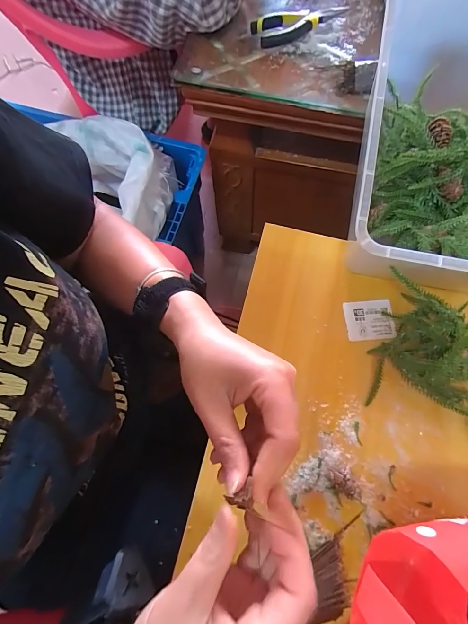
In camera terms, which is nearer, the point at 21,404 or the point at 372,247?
the point at 21,404

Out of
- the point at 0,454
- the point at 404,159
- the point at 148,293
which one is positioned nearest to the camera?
the point at 0,454

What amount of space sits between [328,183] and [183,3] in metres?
0.35

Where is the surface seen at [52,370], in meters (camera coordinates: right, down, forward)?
(-0.115, 0.037, 0.217)

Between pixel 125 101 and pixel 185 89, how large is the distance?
306mm

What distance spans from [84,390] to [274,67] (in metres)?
0.51

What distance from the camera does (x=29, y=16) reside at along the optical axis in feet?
1.66

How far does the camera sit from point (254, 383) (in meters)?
0.19

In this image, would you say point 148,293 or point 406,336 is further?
point 406,336

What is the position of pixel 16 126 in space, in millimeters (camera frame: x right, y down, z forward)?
(-154, -133, 242)

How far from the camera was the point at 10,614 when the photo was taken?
37.1cm

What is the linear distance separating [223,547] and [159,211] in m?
0.59

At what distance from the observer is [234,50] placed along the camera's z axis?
0.49 m

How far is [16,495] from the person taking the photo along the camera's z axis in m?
0.20

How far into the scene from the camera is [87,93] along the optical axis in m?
0.71

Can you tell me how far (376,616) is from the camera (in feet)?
0.67

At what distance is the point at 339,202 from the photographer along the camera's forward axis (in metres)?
0.65

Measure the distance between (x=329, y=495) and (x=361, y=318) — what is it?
19.9 cm

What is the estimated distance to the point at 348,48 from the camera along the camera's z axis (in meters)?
0.49

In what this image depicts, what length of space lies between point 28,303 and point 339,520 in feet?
1.11

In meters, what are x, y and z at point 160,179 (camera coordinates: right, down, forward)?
(-0.140, -0.257, 0.642)

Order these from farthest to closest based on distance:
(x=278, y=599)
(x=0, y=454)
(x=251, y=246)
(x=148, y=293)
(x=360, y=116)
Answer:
(x=251, y=246)
(x=360, y=116)
(x=148, y=293)
(x=0, y=454)
(x=278, y=599)

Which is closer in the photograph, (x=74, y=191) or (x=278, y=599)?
(x=278, y=599)
